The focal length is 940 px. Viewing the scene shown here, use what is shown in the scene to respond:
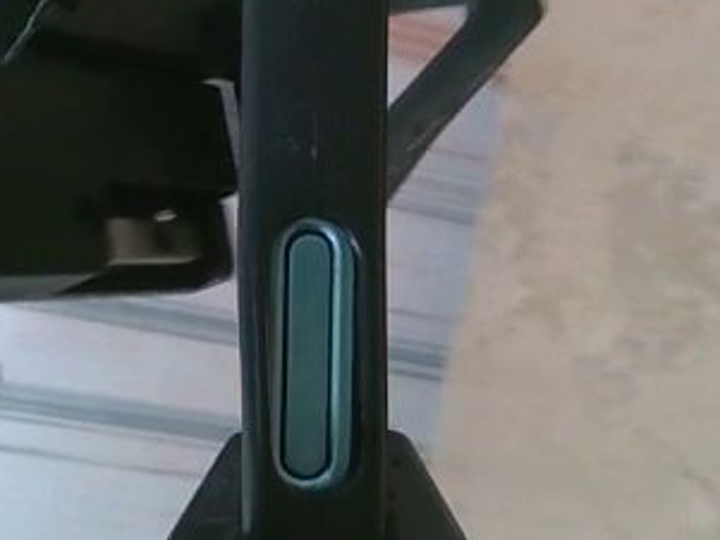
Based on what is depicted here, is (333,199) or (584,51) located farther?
(584,51)

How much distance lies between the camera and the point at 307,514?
0.072 metres

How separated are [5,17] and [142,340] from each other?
55.5 centimetres

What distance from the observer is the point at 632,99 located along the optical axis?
465mm

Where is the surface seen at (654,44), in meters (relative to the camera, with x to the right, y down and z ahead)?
(0.142, -0.109, 0.454)

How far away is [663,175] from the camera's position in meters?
0.432

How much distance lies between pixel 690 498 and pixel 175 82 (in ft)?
0.921

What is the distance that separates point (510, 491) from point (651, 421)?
12.8 cm

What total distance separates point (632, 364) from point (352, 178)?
386 millimetres

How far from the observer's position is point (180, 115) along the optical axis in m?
0.199

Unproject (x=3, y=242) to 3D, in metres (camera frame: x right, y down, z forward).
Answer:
(-0.062, -0.005, 0.160)

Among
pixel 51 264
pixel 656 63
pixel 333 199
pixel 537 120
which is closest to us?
pixel 333 199

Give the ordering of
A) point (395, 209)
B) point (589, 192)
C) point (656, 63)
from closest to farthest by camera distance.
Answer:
point (656, 63), point (589, 192), point (395, 209)

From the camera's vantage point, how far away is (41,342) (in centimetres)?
62.5

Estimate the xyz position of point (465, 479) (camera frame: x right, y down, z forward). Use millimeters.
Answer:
(62, 122, 580)

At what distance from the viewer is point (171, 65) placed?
0.197 metres

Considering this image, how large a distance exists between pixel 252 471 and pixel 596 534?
39.8 cm

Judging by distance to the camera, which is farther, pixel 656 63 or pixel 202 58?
pixel 656 63

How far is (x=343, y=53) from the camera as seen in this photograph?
0.069m

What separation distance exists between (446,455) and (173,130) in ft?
1.473

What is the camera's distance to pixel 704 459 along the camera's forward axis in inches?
14.98

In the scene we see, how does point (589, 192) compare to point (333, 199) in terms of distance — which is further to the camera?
point (589, 192)

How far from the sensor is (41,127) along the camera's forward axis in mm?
172
